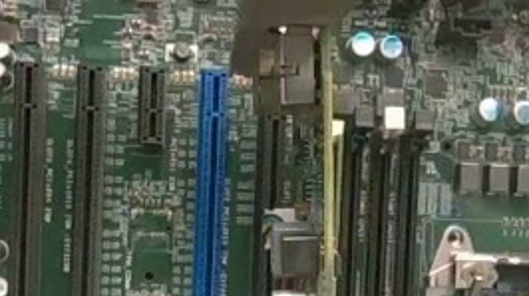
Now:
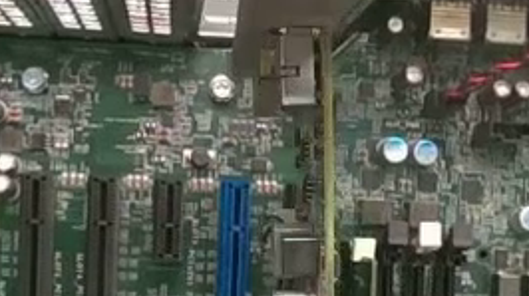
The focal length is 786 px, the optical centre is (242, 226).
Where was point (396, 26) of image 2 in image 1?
out of view
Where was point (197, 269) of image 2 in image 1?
[180, 156]
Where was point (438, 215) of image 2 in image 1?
[403, 104]
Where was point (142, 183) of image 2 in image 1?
[128, 75]
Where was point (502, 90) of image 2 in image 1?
out of view
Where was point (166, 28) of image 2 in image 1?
out of view
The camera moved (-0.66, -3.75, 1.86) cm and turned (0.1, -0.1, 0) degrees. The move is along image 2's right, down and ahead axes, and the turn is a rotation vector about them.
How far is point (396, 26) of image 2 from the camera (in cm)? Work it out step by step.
Same point in image 1: out of view, so can't triangulate
Depth ≈ 24.2 cm
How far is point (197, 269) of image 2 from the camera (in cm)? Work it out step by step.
Same point in image 1: (180, 156)
Lens distortion: small
With the camera's turn undone = (180, 156) rotated by (-0.1, 0.1, 0) degrees = (181, 157)
Parallax in y = 157 − 269 = -112 px
Pixels from centre = 157 − 226 = -69 px
Depth = (focal length × move down − pixels from centre × move ahead) ÷ parallax = (786 × (-3.75) − (-69) × 1.86) ÷ (-112) = (-2947.5 − (-128.34)) ÷ (-112) = -2819.16 ÷ (-112) = 25.2 cm
